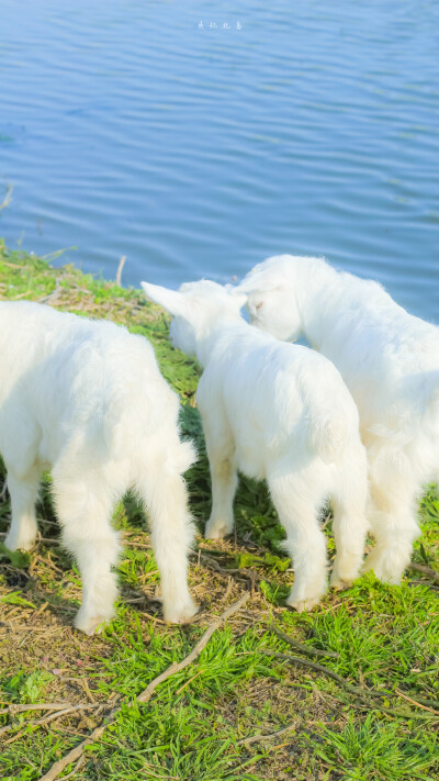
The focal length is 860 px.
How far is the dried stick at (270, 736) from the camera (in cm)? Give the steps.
Edges: (237, 745), (299, 724)
True span ≈ 30.1 cm
Span in pixels = √((299 − 237)² + (745 − 724)²) = 65 px
Depth = focal length × true span ÷ span in pixels = 860 × 30.1 ÷ 65 = 398.2 cm
